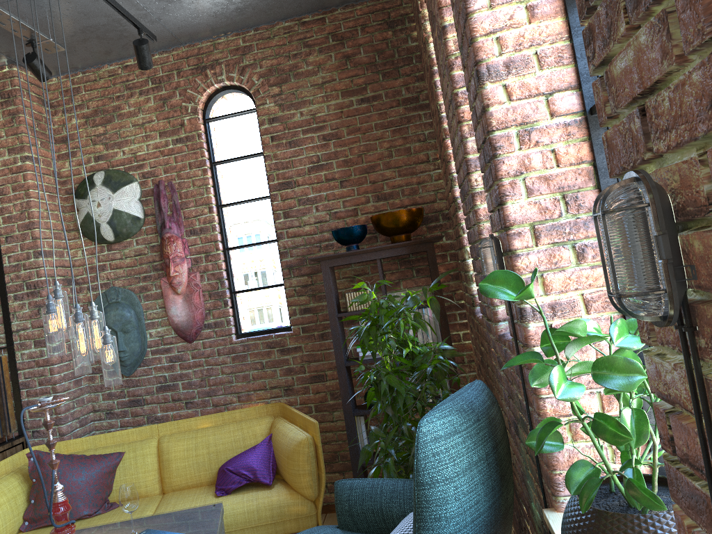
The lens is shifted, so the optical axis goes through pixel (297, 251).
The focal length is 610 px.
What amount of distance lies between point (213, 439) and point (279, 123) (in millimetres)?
2127

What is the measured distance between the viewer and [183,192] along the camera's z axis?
4.29m

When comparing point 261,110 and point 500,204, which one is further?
point 261,110

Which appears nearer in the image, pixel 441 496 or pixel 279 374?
pixel 441 496

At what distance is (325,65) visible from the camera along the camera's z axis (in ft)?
13.5

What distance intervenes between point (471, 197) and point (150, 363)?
2.76m

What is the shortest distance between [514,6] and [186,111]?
299cm

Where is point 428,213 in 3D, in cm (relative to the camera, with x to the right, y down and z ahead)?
(85, -25, 397)

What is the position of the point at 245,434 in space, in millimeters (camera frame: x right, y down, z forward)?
(-334, 1174, 3916)

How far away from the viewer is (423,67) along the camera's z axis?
3.95 m

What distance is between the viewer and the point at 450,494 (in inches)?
66.1

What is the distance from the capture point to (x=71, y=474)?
3.55 metres

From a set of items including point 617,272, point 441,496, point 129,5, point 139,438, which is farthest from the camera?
point 139,438

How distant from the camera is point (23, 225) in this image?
13.5 ft

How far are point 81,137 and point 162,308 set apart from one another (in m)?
1.39

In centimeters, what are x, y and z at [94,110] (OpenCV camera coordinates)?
(-148, -102, 444)

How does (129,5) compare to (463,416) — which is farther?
(129,5)

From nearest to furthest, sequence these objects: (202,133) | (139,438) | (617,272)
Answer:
(617,272), (139,438), (202,133)

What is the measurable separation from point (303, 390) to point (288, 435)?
22.1 inches

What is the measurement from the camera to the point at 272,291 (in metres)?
4.28

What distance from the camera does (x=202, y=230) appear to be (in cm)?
426

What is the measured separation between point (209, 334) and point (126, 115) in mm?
1670

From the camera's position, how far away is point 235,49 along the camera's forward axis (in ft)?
13.9
